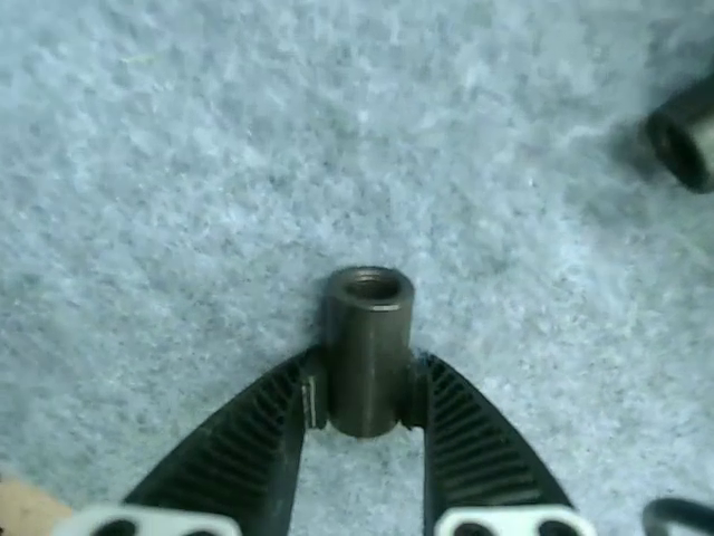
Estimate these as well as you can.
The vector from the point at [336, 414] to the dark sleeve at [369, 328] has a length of 3 cm.
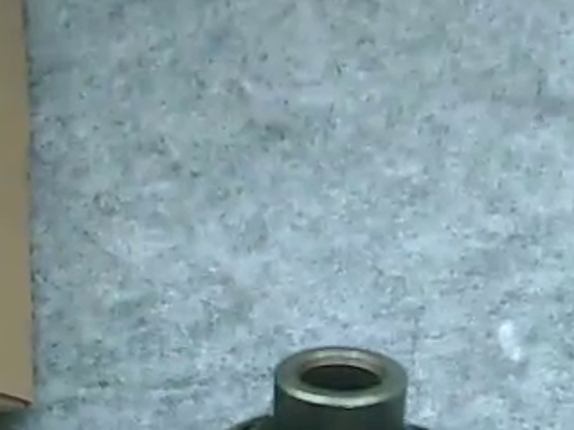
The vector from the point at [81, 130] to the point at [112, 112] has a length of 1 cm.
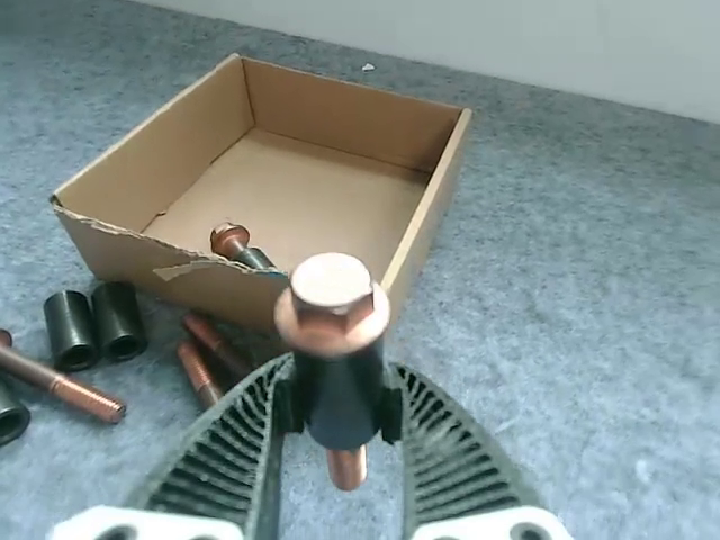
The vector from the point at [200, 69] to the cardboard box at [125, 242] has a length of 25 cm.
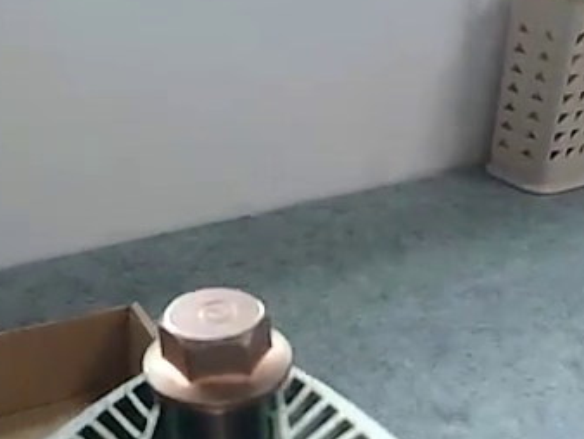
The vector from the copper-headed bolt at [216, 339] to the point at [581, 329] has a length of 41 cm.
